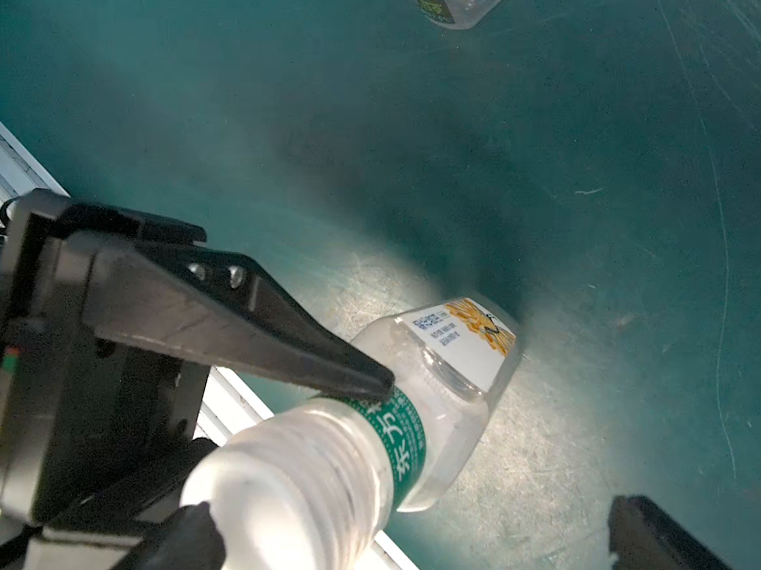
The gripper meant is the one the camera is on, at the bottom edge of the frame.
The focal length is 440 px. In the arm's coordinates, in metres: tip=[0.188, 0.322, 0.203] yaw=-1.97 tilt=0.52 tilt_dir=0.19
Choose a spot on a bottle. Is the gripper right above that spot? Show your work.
Bottle: pixel (304, 483)
Where the gripper would land: (467, 422)
Error right in the picture ≈ -0.022 m
Error up in the picture ≈ 0.010 m, ignoring height (the point only appears below the landing spot because of the viewpoint)
Picture right, in the arm's axes = (cos(yaw), sin(yaw)) = (cos(-1.97), sin(-1.97)) = (-0.389, -0.921)
Picture up, in the arm's axes = (-sin(yaw), cos(yaw)) = (0.921, -0.389)
Move = error right * picture right + error up * picture up = -0.022 * (-0.389, -0.921) + 0.010 * (0.921, -0.389) = (0.018, 0.016) m
New position = tip + move = (0.188, 0.322) + (0.018, 0.016) = (0.206, 0.338) m
Length of the move = sqrt(0.018^2 + 0.016^2) = 0.024 m
Lined up (within 0.02 m)? 0.024 >= 0.02, so no
